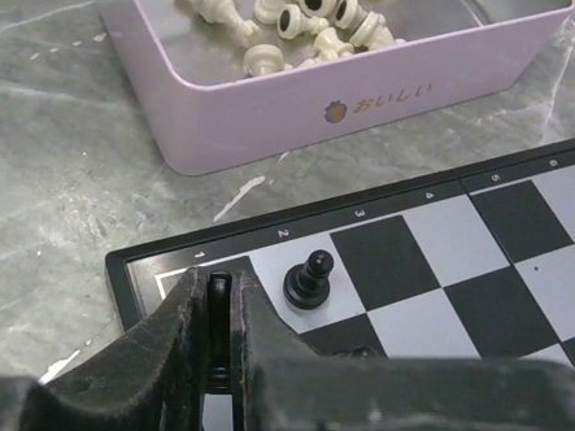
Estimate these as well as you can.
Operator: Give me the depth of pixel [513, 7]. I need it in meters. Just the number.
Robot: 0.288
Operator: Please estimate how far pixel [146, 257] lies from the black pawn at [309, 278]. I need it in meters. Just the number.
Robot: 0.055
Operator: What's the spatial distance between pixel [405, 143] and pixel [178, 90] (meters)? Just the number.
Robot: 0.116
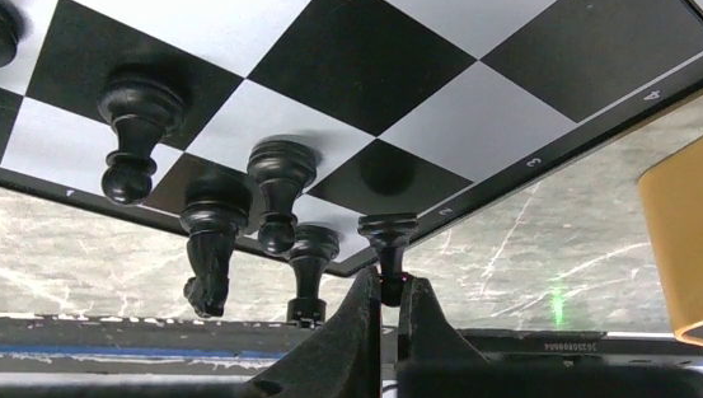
Operator: Give me the depth of pixel [127, 70]. I need it in meters. Just the number.
Robot: 0.110
Operator: Please estimate how far pixel [78, 52] lies from pixel [605, 103]. I need it in meters. Just the number.
Robot: 0.102
Operator: What's the spatial distance between pixel [127, 70] and pixel [457, 112] (meters)? Just the number.
Robot: 0.065
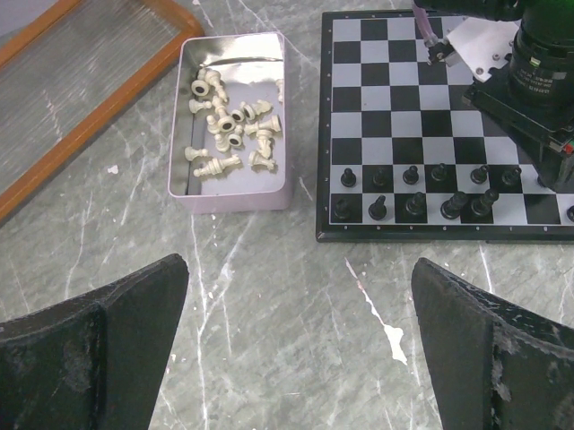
Operator: Give me the depth of the metal tin at [226, 202]. I need it in meters. Just the number.
Robot: 0.388
Operator: Please estimate how far pixel [421, 281] lies from the metal tin at [226, 202]. I need it in meters. Just the number.
Robot: 0.279
Operator: What's the spatial distance between pixel [402, 165] and pixel [397, 327] (meters)? Just the number.
Robot: 0.161
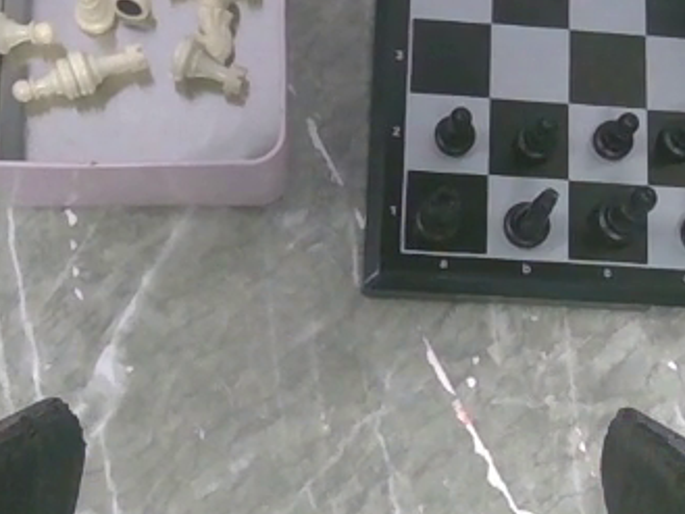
Operator: Give me the depth of pixel [417, 213]. I need it in meters. Just the number.
Robot: 0.343
Operator: Please estimate how far the shallow tray at [119, 184] lies from pixel [442, 350]. I need it in meters. Just the number.
Robot: 0.136
Operator: What's the spatial distance between pixel [502, 379] and pixel [171, 340] (meters)? Just the number.
Robot: 0.129
